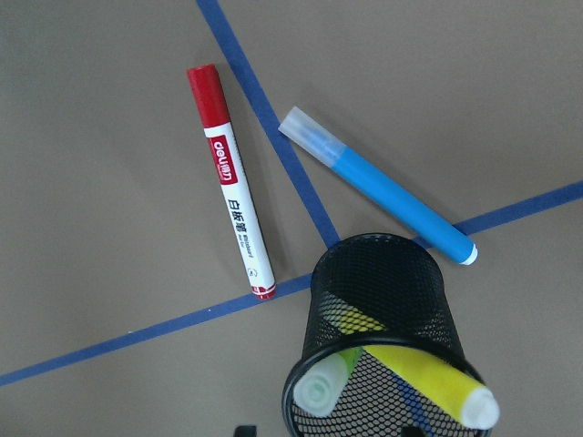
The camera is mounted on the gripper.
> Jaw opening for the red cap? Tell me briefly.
The real width of the red cap is roughly 1.5 centimetres.
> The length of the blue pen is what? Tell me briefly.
In the real world, the longest dimension of the blue pen is about 13.2 centimetres.
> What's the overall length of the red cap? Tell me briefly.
At its longest, the red cap measures roughly 3.0 centimetres.
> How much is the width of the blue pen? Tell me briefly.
The blue pen has a width of 1.5 centimetres.
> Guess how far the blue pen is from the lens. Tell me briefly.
In camera coordinates, the blue pen has a depth of 22.9 centimetres.
